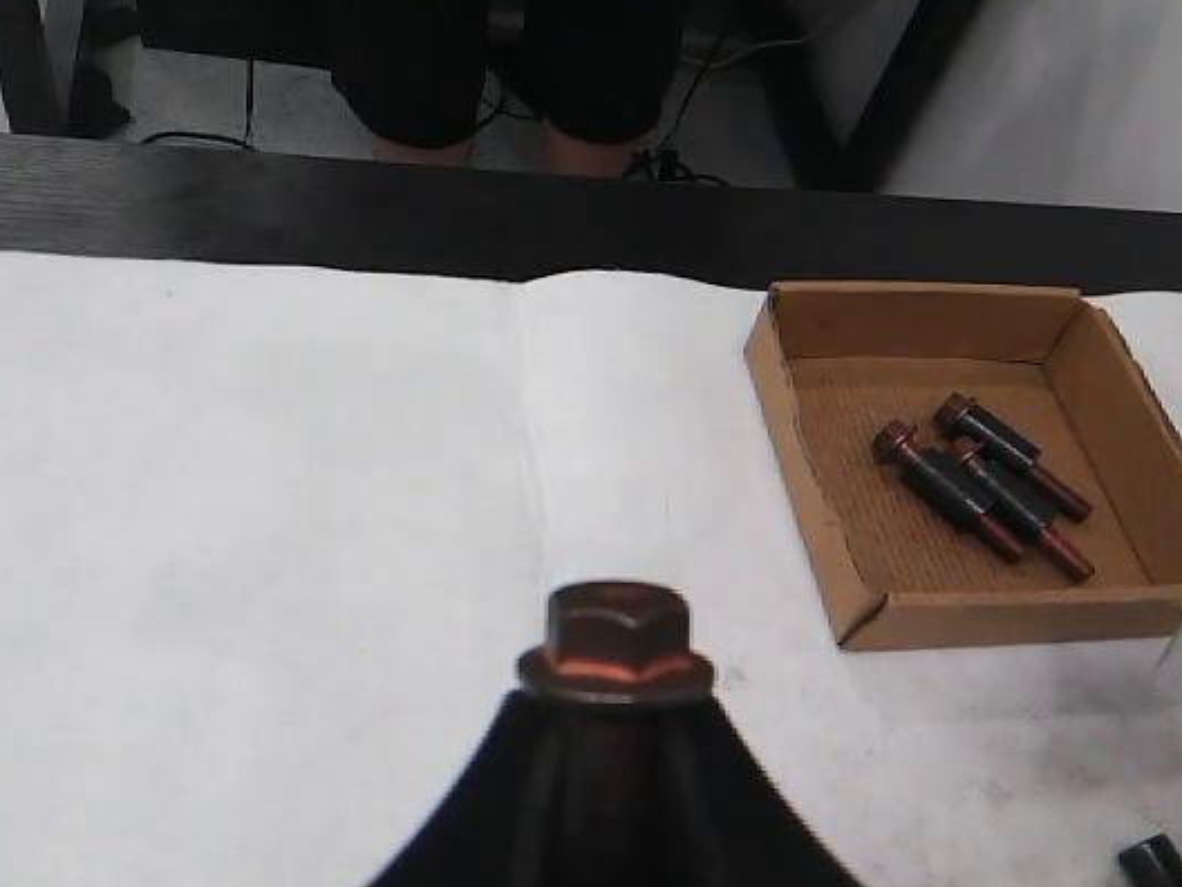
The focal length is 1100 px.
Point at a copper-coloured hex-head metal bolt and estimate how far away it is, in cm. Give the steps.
Position in the image: (961, 417)
Edges: (942, 406), (1090, 504)
Size in pixels = sqrt((1090 - 942)^2 + (504 - 406)^2) = 178 px
Actual size ≈ 7.1 cm
Depth = focal length * actual size / size in pixels = 1100 * 7.1 / 178 = 43.9 cm
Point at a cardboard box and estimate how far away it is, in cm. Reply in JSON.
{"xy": [842, 355], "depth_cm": 49.9}
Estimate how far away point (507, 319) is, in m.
0.470
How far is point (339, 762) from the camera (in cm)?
34.2
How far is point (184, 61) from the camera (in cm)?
162.6
